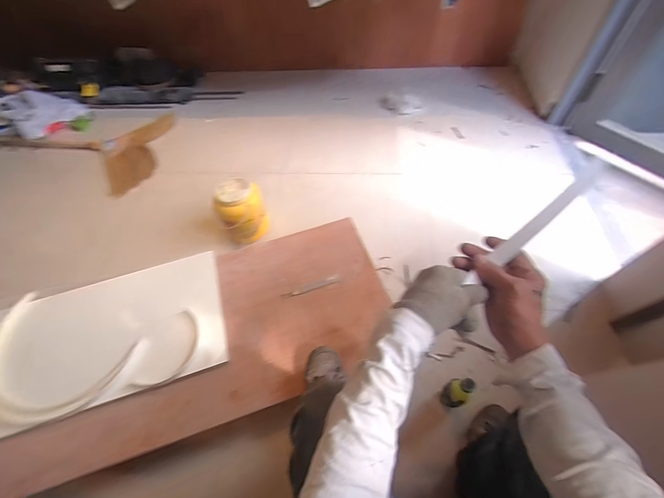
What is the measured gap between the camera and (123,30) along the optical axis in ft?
5.480

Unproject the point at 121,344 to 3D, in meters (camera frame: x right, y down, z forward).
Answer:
(-0.577, 0.260, 0.875)

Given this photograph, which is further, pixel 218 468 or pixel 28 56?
pixel 28 56

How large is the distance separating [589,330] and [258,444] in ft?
3.167

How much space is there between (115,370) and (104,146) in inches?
44.54

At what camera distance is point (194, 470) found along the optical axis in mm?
793

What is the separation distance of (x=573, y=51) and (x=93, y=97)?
88.14 inches

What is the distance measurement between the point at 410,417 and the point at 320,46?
165.5cm

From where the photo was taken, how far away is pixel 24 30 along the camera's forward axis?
170.2 cm

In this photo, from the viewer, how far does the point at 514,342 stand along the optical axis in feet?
1.279

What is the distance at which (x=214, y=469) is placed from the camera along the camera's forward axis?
802 mm

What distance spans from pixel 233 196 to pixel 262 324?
44.9 cm

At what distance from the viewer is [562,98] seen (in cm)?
135.5

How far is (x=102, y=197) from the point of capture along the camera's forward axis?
146.6cm

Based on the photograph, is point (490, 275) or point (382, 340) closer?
point (382, 340)

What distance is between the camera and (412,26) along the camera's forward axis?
4.983 feet

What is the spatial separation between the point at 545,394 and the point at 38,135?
2.126 metres

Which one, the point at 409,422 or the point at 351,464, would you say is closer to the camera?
the point at 351,464

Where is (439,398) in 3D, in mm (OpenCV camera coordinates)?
(284, 395, 843)

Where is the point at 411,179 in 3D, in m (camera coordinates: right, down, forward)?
(0.358, -0.310, 1.431)

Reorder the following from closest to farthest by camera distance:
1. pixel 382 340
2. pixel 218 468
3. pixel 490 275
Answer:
pixel 382 340, pixel 490 275, pixel 218 468

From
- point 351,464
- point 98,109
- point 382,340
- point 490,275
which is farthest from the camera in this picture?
point 98,109

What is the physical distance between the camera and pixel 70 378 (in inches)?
32.50
